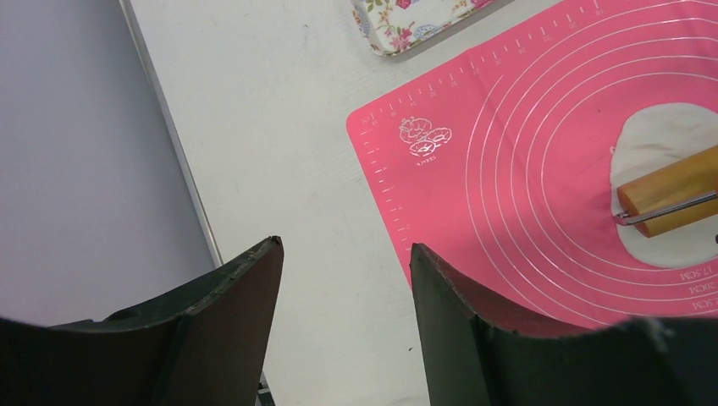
Could you work out the 3D offset from the gripper's fingertips to the dough? Three numbers please, in metres, along the camera axes: x forward, y left, z up. 0.115, -0.233, 0.072
Relative to the gripper's fingertips, what are the x, y and z of the rolling pin? Camera axes x forward, y left, z up; units metres. 0.093, -0.214, 0.022
